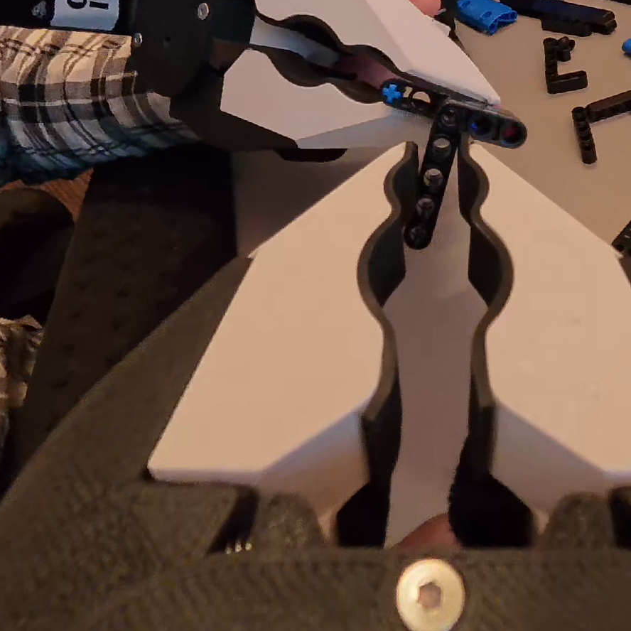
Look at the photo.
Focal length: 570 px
range to the surface at (359,275) = 9.1 cm
depth reading for the surface at (457,20) = 39.0 cm
range to the surface at (401,51) = 15.0 cm
measured distance the surface at (440,592) to the surface at (401,51) = 13.8 cm
lens-to-surface at (440,592) distance = 5.7 cm
measured depth of the surface at (45,570) = 6.7 cm
est. distance the surface at (457,20) to the surface at (283,122) = 28.2 cm
